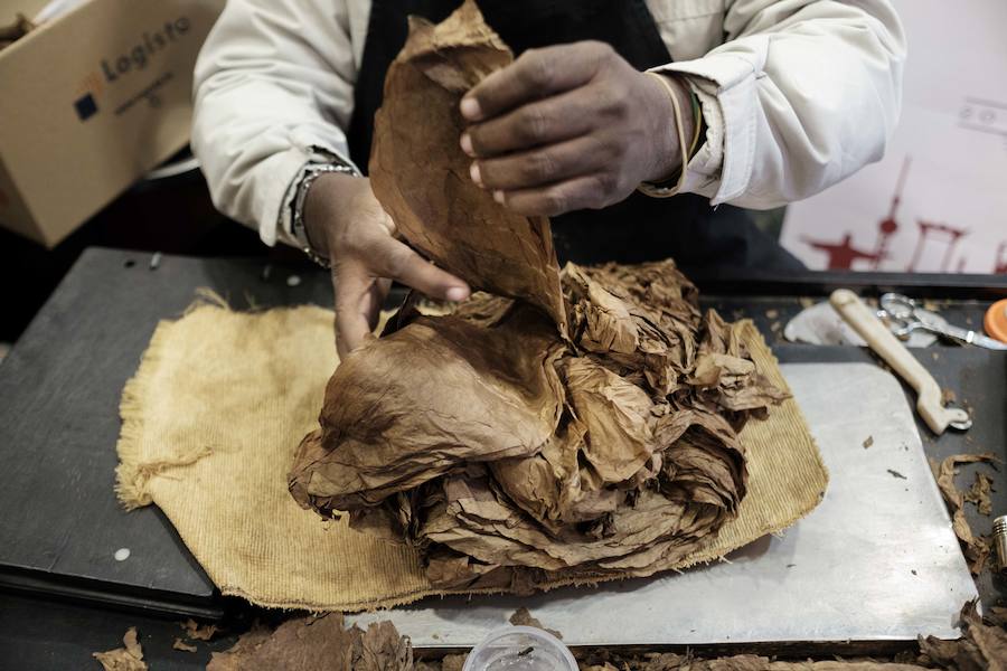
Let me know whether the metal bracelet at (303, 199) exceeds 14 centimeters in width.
no
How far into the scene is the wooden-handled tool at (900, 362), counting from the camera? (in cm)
105.5
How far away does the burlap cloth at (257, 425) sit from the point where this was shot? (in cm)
102.2
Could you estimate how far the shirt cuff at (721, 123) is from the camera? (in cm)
87.0
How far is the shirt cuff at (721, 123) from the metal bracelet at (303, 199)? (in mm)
346
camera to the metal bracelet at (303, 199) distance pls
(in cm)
102.2
